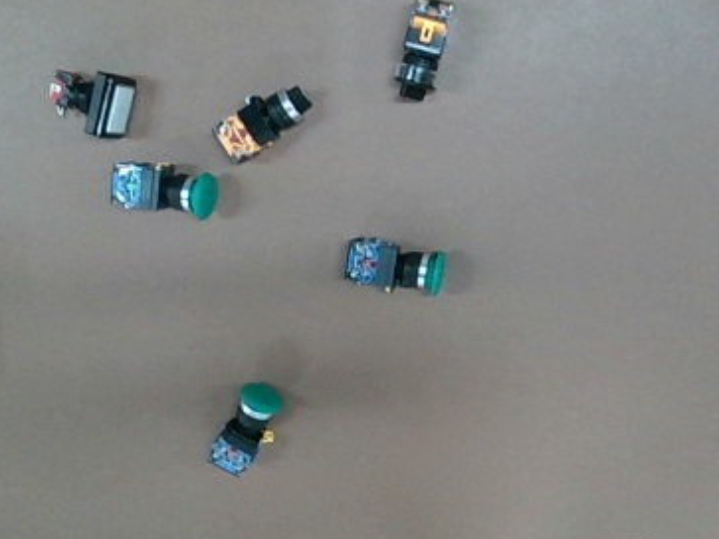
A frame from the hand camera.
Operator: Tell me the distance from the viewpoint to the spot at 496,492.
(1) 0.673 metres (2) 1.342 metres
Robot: (1)
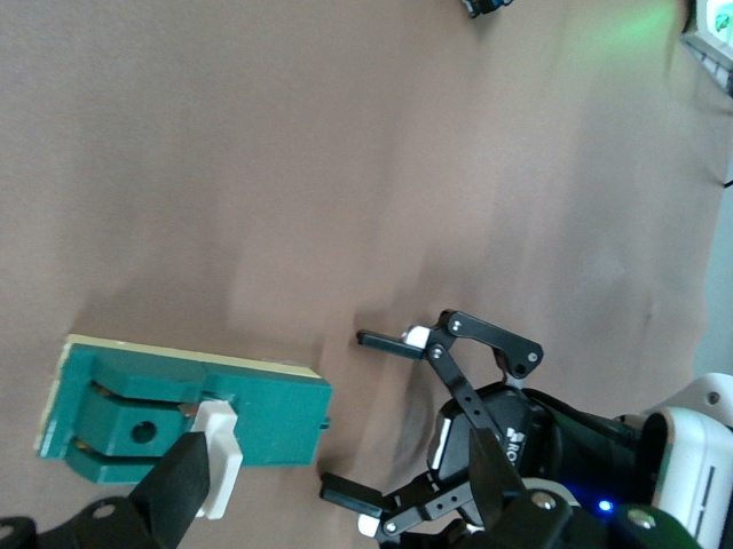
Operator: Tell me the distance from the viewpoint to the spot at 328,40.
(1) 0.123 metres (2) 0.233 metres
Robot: (2)
